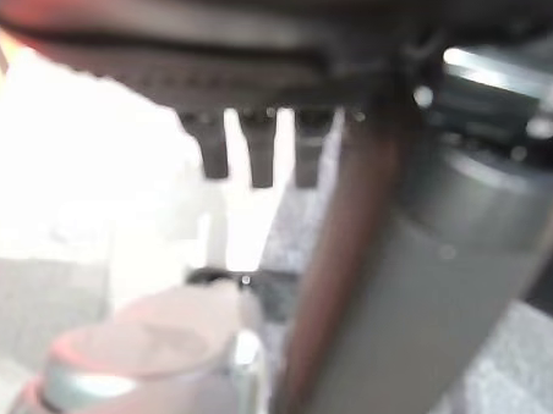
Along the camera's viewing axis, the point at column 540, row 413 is 47.6 cm out.
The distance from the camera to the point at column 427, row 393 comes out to 6.7 cm.
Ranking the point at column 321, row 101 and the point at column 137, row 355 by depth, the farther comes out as the point at column 137, row 355.
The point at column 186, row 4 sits 4.8 cm from the camera.
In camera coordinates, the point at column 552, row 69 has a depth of 5.0 cm.
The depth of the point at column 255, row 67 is 5.8 cm.
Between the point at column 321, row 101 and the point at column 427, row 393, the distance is 5.7 cm.
